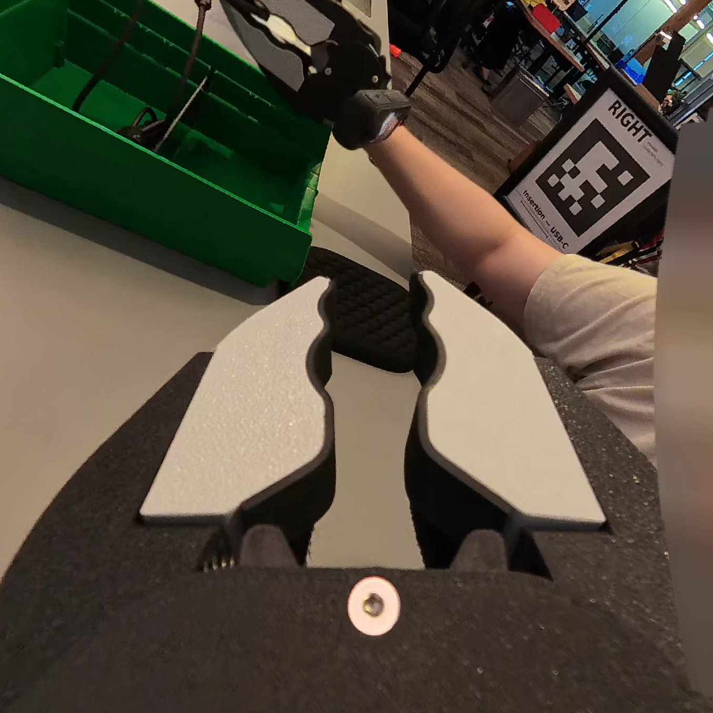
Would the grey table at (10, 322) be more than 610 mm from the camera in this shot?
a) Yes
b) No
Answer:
b) No
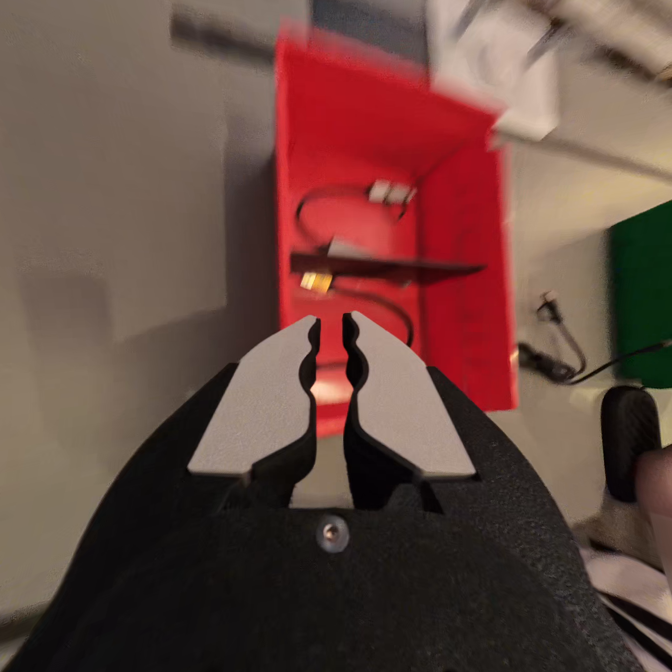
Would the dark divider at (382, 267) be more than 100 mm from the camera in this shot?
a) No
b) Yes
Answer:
b) Yes
